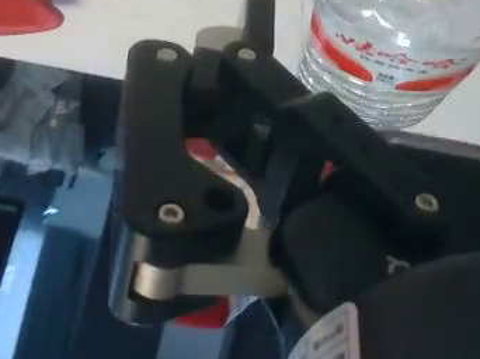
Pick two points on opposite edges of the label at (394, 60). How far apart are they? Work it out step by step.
Physical size ≈ 4.8 cm
Edge pixels: (313, 39), (464, 78)
Size in pixels = √((464 - 313)² + (78 - 39)²) = 156 px
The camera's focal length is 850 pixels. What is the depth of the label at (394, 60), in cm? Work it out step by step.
Depth = focal length · physical size / size in pixels = 850 · 4.8 / 156 = 26.2 cm
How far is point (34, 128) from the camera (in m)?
2.106
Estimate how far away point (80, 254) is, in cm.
497.9
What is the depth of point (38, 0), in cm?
47.7
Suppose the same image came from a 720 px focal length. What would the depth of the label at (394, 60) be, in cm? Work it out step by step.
Depth = focal length · physical size / size in pixels = 720 · 4.8 / 156 = 22.2 cm
